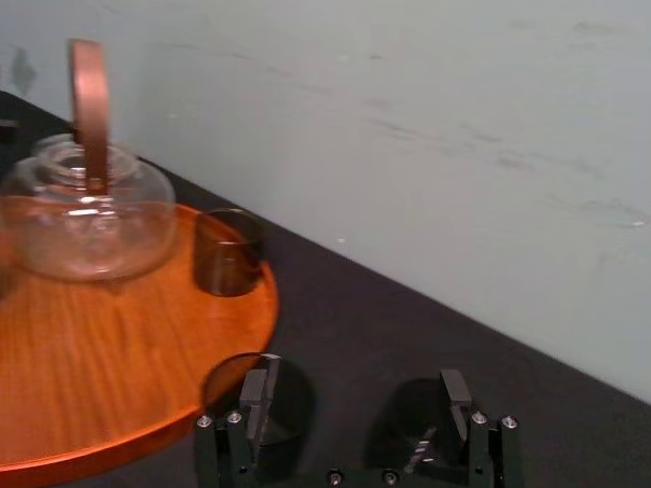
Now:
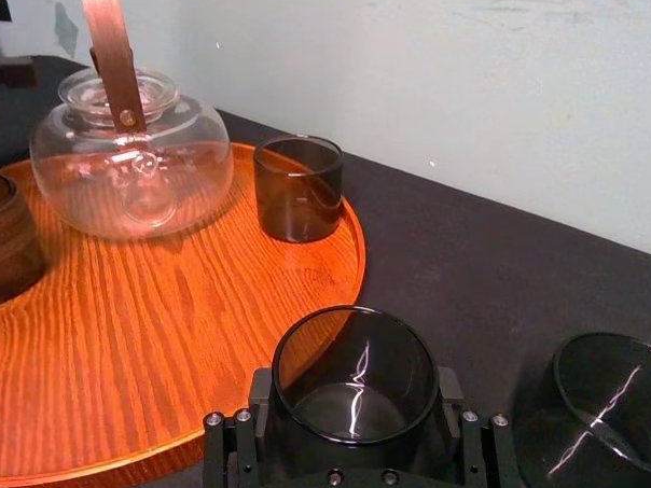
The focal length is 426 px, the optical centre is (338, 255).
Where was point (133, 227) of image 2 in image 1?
[80, 270]
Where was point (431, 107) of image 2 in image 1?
[344, 196]
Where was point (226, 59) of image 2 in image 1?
[178, 128]
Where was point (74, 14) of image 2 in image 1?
[37, 61]
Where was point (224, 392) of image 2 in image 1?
[150, 412]
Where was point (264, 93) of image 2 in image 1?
[208, 161]
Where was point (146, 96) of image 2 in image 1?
[110, 164]
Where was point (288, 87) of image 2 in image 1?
[229, 161]
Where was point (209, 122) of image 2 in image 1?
[161, 188]
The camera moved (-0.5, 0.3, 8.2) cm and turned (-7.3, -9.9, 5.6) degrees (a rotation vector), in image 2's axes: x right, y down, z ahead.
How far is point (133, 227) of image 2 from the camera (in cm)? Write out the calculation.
In image 1: (80, 270)
Lens distortion: small
Corrected for the turn = (80, 270) rotated by (7.3, 9.9, -5.6) degrees = (172, 236)
Disparity in x = 172 - 133 = 39 px
Pixels from centre = 172 - 338 = -166 px
Depth = (focal length * move right - pixels from centre * move ahead) / disparity = (426 * (-0.5) - (-166) * 8.2) / 39 = (-213 - (-1361.2)) / 39 = 1148.2 / 39 = 29.4 cm
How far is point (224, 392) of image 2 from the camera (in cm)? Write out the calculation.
In image 1: (150, 412)
Lens distortion: small
Corrected for the turn = (150, 412) rotated by (7.3, 9.9, -5.6) degrees = (250, 359)
Disparity in y = 359 - 392 = -33 px
Pixels from centre = 359 - 255 = 104 px
Depth = (focal length * move down - pixels from centre * move ahead) / disparity = (426 * 0.3 - 104 * 8.2) / (-33) = (127.8 - 852.8) / (-33) = -725 / (-33) = 22.0 cm
